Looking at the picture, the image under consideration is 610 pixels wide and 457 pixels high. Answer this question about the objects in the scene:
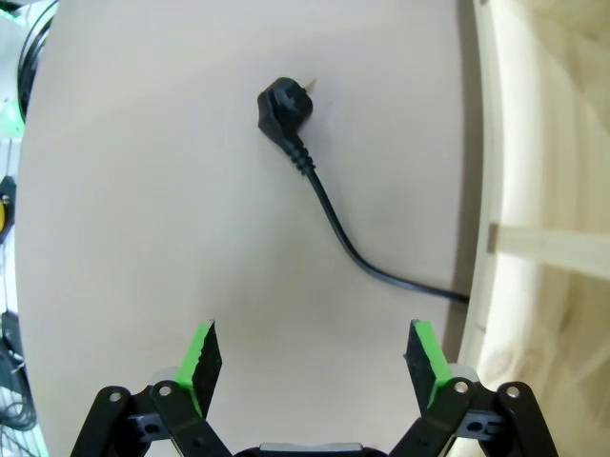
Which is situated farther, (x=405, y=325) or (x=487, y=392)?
(x=405, y=325)

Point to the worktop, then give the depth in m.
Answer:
(172, 238), 0.258 m

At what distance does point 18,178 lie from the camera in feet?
0.80

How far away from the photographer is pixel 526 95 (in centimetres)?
19.7

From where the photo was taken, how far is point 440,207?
267mm

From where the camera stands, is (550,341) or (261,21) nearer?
(550,341)

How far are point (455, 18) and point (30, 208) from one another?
43.3 cm

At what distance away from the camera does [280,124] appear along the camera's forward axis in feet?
0.75

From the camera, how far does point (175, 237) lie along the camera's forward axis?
25.8cm

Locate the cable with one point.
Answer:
[329, 214]

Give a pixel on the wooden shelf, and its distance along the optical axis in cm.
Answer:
[543,190], 20.2 cm

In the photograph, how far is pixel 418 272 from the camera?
270 mm

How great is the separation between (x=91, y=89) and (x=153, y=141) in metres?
0.09

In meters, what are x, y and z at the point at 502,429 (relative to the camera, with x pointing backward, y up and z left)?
(-0.079, -0.058, -0.059)

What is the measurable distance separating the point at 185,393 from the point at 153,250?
0.610ft

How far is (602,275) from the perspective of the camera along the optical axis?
4.45 inches

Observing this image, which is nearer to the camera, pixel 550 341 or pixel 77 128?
pixel 550 341

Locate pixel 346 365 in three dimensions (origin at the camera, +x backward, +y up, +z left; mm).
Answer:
(-272, -107, -34)

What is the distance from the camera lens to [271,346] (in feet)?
0.88

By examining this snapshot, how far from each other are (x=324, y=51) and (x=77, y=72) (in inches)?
8.81
